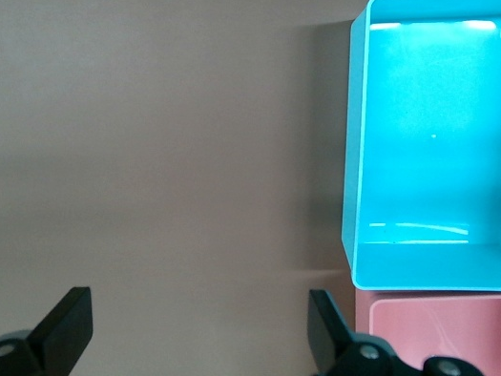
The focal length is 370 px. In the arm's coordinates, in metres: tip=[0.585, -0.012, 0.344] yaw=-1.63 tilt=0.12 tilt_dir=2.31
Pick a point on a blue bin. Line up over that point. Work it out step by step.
Blue bin: pixel (436, 219)
Where the gripper would land: (238, 157)
Error right in the image: about 0.270 m
Error up in the image: about -0.086 m
Image right, in the arm's axes = (cos(yaw), sin(yaw)) = (cos(-1.63), sin(-1.63)) = (-0.059, -0.998)
Image up, in the arm's axes = (-sin(yaw), cos(yaw)) = (0.998, -0.059)
Move = error right * image right + error up * image up = 0.270 * (-0.059, -0.998) + (-0.086) * (0.998, -0.059) = (-0.102, -0.264) m
New position = tip + move = (0.585, -0.012) + (-0.102, -0.264) = (0.483, -0.276) m
Distance to move = sqrt((-0.102)^2 + (-0.264)^2) = 0.283 m
Already lined up (within 0.02 m)? 0.283 >= 0.02, so no
